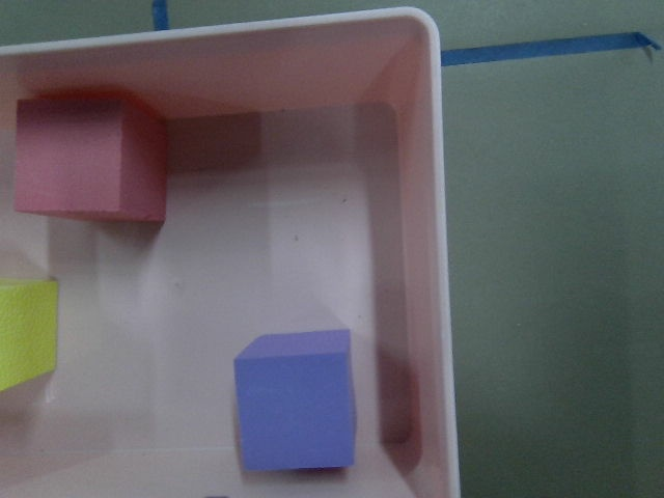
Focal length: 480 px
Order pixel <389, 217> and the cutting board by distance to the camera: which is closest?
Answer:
I don't see any cutting board in this image.
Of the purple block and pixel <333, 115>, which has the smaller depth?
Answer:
Pretty sure it's the purple block.
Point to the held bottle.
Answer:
I don't see a held bottle.
